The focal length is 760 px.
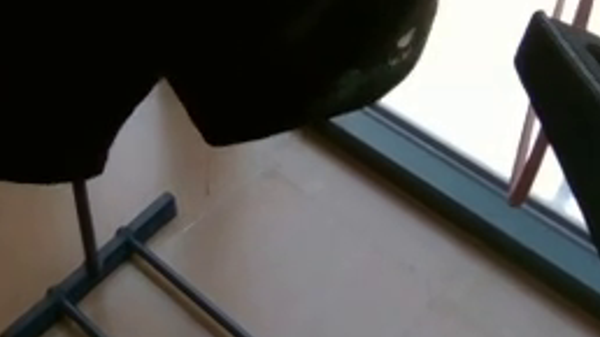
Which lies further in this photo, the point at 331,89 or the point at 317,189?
the point at 317,189

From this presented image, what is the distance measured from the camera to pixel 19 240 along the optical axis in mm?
1409

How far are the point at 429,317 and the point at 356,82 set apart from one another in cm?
77.5

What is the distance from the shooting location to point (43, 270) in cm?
137.4

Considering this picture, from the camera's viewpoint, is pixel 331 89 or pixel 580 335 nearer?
pixel 331 89

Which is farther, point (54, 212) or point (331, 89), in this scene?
point (54, 212)

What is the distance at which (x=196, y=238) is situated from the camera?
4.656 ft

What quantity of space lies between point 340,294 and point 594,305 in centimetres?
41.8

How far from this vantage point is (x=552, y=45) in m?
0.143

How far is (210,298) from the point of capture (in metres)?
1.347

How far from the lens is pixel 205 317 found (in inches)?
52.14

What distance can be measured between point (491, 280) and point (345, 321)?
275mm

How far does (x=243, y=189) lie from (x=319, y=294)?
26.1cm

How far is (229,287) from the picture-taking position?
1.362 metres

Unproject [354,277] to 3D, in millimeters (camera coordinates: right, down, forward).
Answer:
(92, 189, 1388)

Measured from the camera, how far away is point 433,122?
158.8cm

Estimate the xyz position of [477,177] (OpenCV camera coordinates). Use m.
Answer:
(0.332, 0.013, 1.500)

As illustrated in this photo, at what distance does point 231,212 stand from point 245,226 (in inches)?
1.61

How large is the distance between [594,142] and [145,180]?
55.67 inches

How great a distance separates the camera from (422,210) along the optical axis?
1489mm

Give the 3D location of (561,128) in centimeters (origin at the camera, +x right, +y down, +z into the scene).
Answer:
(4.6, -0.8, 14.2)
